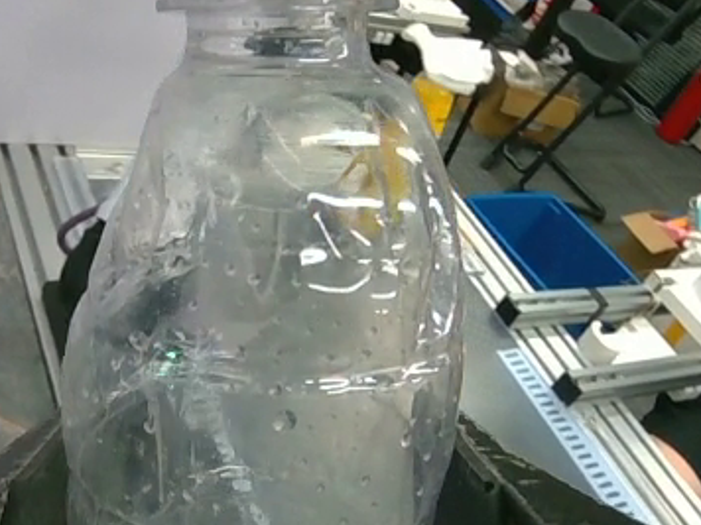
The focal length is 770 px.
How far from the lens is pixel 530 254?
2026 millimetres

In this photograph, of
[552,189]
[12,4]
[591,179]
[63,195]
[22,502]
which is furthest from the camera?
[591,179]

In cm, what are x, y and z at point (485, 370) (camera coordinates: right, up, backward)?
(13.8, -11.3, -81.6)

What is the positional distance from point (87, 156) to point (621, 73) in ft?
7.403

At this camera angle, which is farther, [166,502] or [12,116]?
[12,116]

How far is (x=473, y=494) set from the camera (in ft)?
0.328

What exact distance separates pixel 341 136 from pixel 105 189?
73.9 cm

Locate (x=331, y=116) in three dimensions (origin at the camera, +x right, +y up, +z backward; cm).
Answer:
(-0.3, 1.8, -9.5)

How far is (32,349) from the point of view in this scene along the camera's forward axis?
600mm

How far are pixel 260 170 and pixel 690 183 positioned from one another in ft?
13.010

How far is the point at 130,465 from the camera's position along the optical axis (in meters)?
0.093

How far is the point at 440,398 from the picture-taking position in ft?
0.333

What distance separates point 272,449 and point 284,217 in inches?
1.08

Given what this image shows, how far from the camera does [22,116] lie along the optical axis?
2.517ft

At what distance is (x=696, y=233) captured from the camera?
261.9 cm

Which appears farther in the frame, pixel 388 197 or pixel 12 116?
pixel 12 116

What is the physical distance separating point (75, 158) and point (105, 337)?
0.765m

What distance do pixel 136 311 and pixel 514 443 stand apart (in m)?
0.703

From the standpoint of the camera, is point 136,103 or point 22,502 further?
point 136,103

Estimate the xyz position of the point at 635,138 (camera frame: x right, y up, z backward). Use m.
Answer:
(1.349, 0.587, -3.895)

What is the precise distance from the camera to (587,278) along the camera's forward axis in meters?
1.899

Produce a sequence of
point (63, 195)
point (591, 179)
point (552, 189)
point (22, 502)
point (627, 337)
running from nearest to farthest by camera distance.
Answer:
point (22, 502), point (63, 195), point (627, 337), point (552, 189), point (591, 179)

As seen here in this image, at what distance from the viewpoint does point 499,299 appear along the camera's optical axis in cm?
90.4
